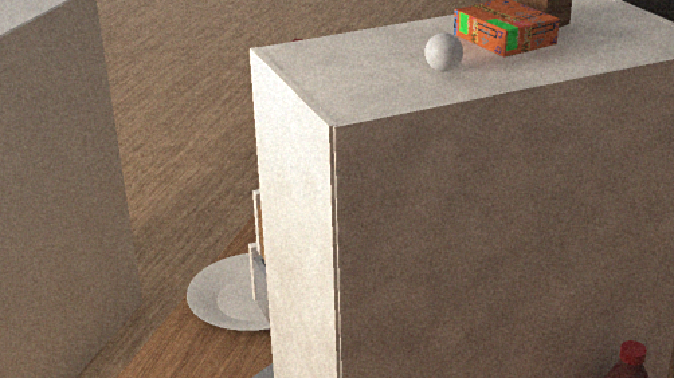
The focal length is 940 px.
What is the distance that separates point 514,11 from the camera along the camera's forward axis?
1.057 m

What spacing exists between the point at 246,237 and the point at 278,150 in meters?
0.721

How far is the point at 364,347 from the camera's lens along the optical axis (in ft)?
3.300

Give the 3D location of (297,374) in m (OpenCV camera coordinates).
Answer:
(-0.049, 0.231, 1.167)

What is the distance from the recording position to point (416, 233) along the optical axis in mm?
965

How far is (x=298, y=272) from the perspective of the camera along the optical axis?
106.6 cm

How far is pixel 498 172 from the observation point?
3.189ft

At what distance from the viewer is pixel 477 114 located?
0.928 meters

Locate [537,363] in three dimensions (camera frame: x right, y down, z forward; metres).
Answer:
(0.241, 0.210, 1.128)

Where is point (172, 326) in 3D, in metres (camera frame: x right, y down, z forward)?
(-0.264, 0.221, 1.507)

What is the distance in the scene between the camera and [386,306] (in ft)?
3.254

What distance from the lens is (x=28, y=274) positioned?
2.240 meters

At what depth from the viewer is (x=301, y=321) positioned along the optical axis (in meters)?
1.098
